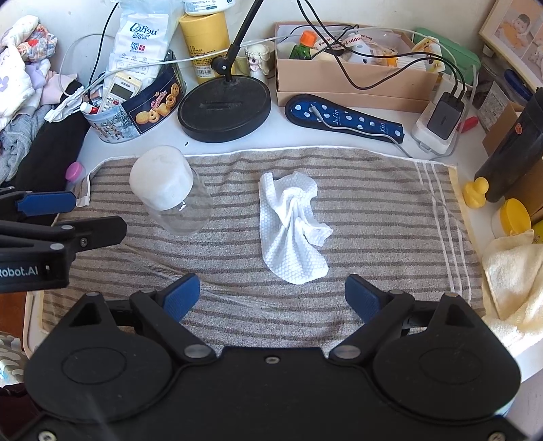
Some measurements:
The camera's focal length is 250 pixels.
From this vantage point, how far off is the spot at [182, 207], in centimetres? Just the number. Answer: 25.9
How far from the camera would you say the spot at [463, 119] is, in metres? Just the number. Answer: 0.332
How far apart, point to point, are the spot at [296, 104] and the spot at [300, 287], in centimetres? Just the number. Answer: 28.0
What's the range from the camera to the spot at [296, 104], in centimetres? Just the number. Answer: 37.8
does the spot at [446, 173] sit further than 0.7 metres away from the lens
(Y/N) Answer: N.
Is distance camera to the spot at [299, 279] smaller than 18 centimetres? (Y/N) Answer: N.
